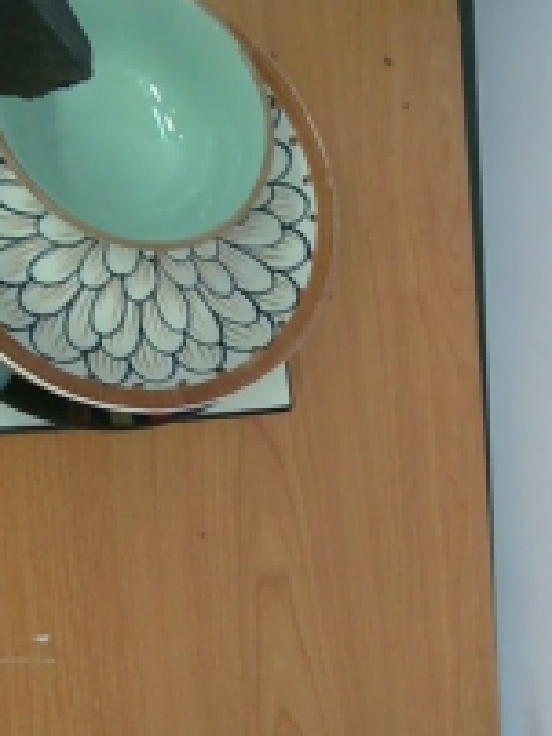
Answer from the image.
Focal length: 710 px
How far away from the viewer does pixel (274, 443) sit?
448 mm.
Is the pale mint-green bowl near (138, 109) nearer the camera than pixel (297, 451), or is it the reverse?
The pale mint-green bowl near (138, 109), it seems.
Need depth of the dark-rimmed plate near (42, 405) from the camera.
The camera is 342 mm from the dark-rimmed plate near (42, 405).
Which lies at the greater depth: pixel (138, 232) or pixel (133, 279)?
Pixel (133, 279) is farther.
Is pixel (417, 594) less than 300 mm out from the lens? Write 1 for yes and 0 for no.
0
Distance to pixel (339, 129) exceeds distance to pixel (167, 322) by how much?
Looks like 131 mm.
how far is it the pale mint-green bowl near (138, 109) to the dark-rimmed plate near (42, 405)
They're about 146 mm apart.
